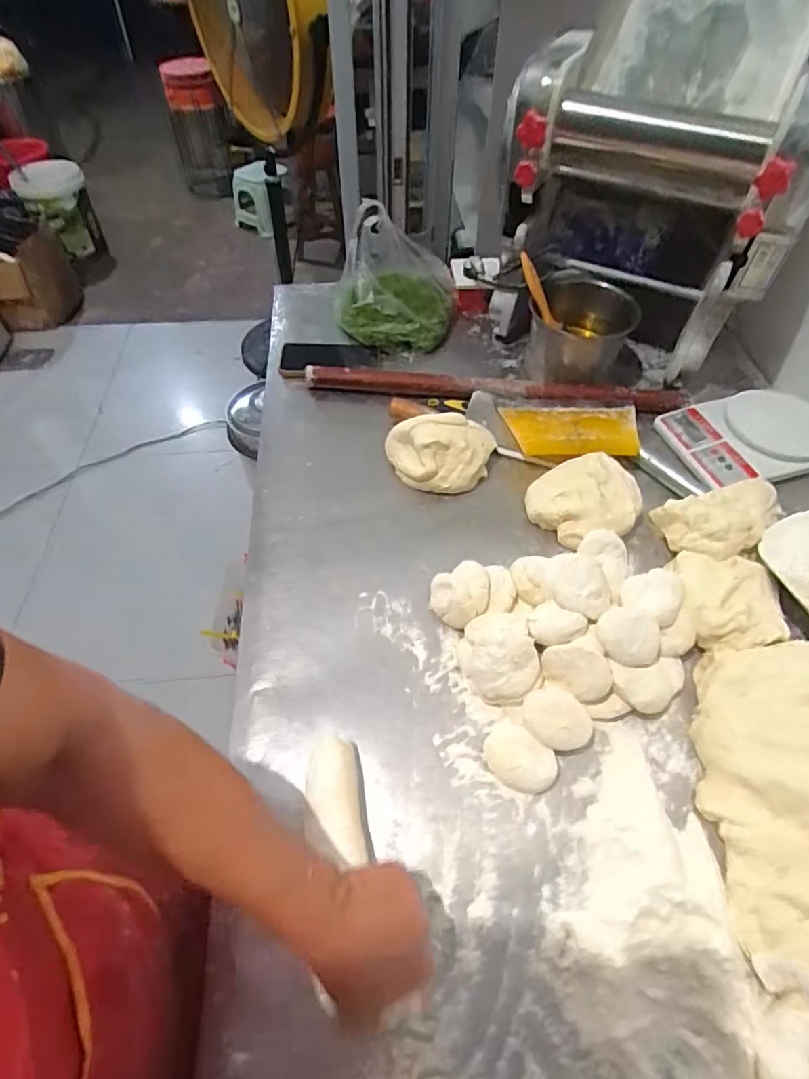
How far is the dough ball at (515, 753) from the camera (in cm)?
49.3
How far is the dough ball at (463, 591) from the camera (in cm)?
58.6
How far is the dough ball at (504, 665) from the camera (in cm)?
53.7
